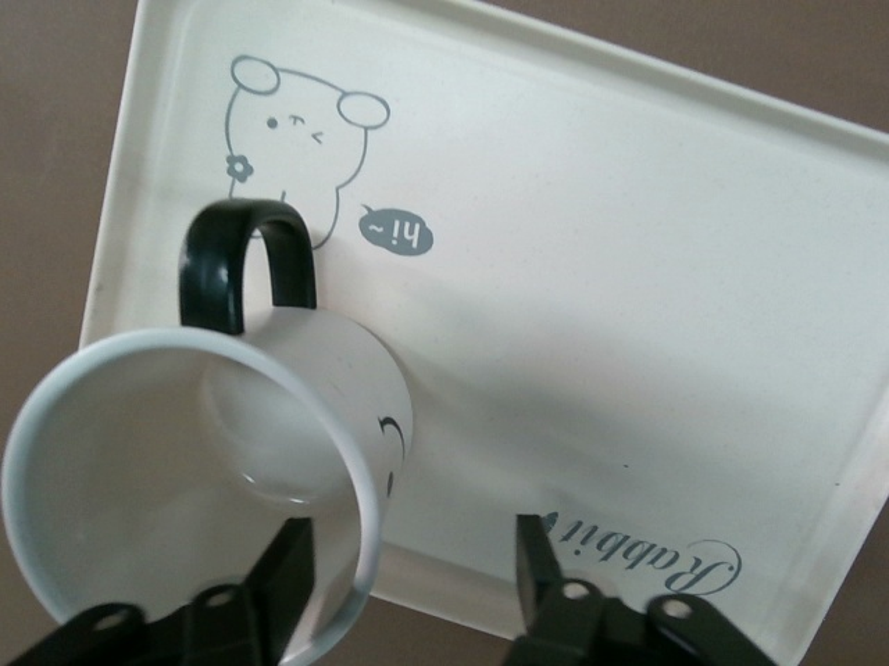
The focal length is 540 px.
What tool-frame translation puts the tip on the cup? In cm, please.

left by 8.7, up by 2.3 and forward by 2.3

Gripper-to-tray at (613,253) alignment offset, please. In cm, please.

right by 7.0 and up by 9.0

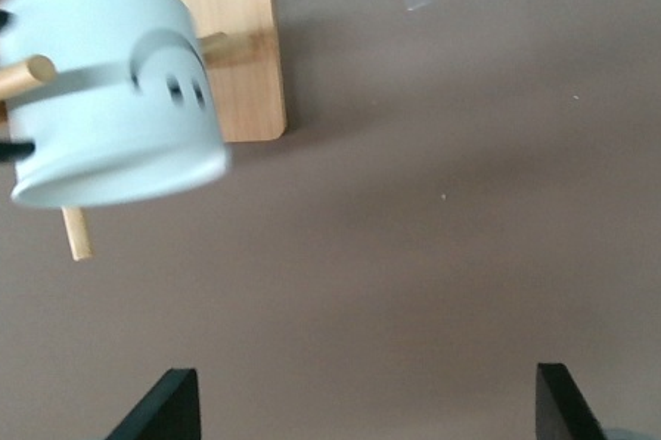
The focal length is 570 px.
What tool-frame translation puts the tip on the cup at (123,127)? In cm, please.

left by 9.6, up by 7.1 and forward by 5.5

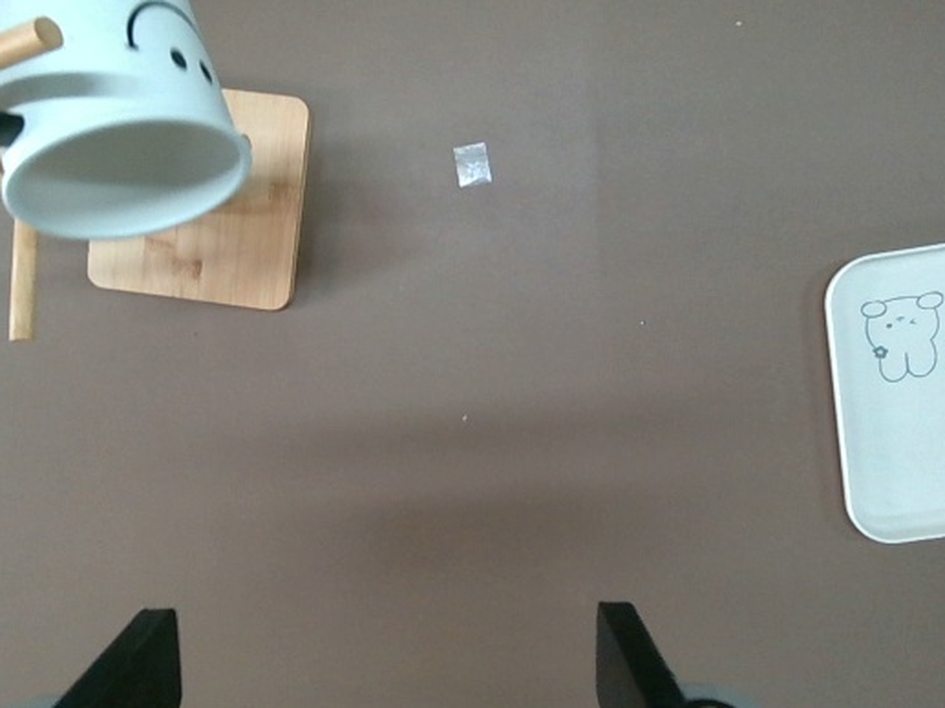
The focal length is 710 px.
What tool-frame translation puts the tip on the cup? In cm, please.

left by 10.2, up by 12.9 and forward by 7.3

